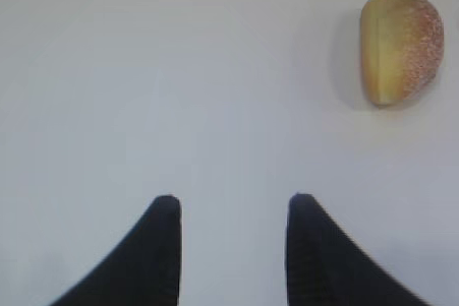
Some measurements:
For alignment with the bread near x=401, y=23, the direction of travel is right.
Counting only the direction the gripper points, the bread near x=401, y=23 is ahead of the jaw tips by 28.0 centimeters.
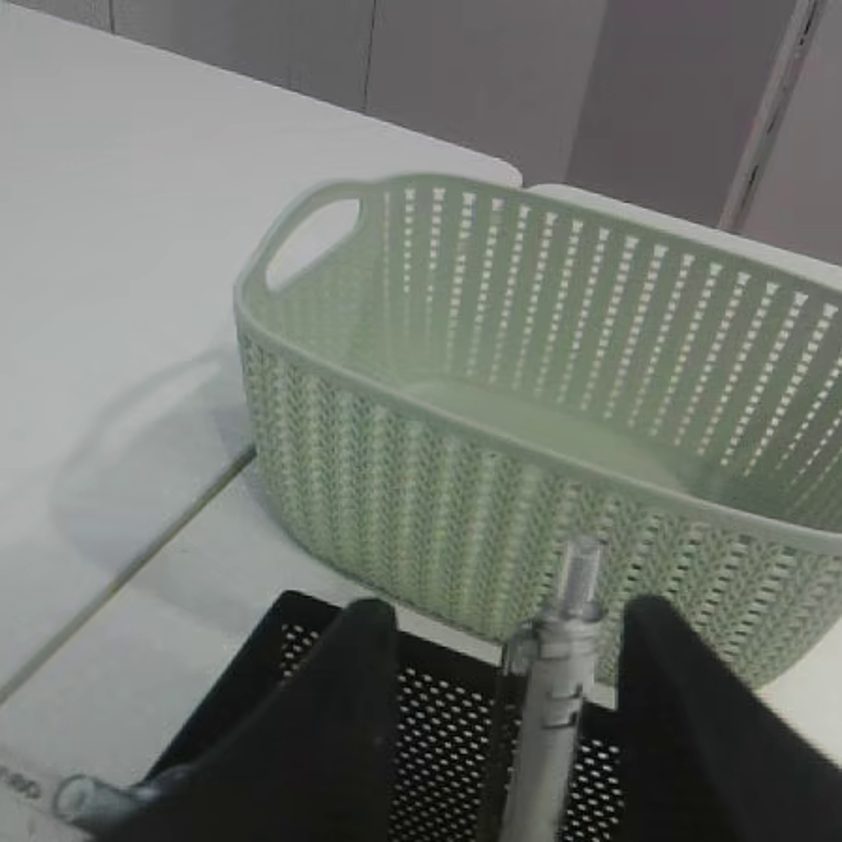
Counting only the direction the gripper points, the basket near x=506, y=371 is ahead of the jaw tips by 28.6 centimeters.
